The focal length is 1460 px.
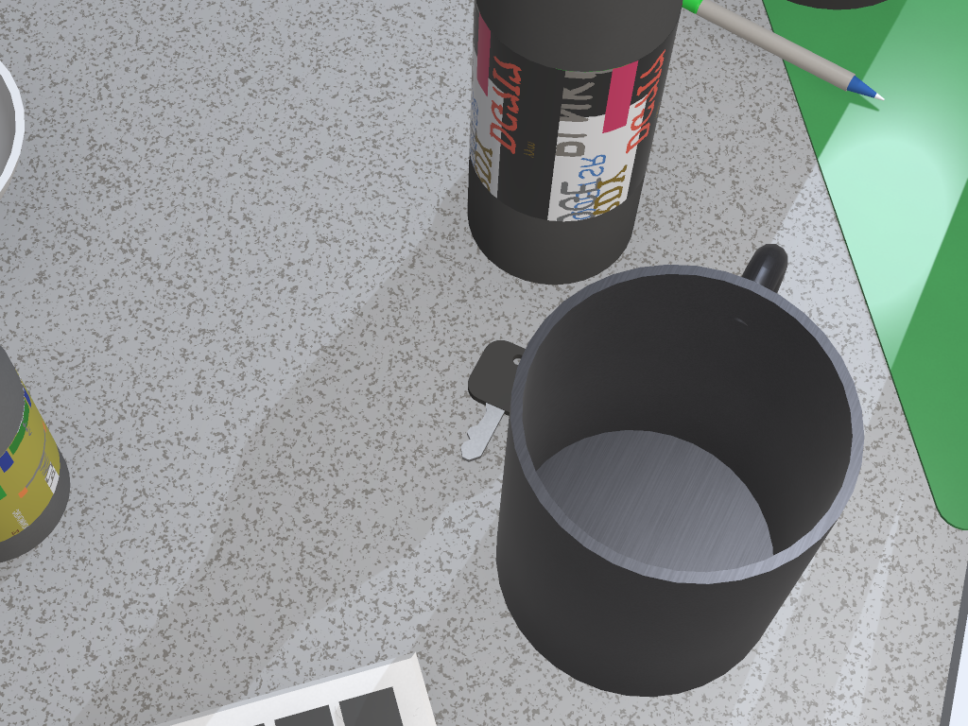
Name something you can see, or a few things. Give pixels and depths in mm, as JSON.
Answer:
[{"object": "mug", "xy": [670, 472], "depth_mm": 471}, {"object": "key", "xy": [491, 393], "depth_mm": 484}]

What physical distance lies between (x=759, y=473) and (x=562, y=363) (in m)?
0.084

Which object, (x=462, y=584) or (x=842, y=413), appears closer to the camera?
(x=842, y=413)

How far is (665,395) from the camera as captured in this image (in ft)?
1.491

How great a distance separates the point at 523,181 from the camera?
0.458 m

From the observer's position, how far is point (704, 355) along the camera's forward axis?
1.402 feet

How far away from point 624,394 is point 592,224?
6.1 cm

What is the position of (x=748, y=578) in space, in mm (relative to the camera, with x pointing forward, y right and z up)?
(352, 64, -52)

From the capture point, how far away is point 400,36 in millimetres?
558

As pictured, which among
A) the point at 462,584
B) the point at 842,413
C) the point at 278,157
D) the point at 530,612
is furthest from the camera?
the point at 278,157

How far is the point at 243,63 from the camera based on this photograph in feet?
1.803

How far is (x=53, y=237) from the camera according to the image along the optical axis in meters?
0.511

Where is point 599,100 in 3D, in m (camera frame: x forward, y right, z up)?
(0.418, 0.033, 0.075)

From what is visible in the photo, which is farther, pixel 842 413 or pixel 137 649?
pixel 137 649

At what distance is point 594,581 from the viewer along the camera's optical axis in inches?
14.53

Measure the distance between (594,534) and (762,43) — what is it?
211 millimetres

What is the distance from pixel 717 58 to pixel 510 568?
0.774 feet

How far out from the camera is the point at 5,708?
43.3 cm
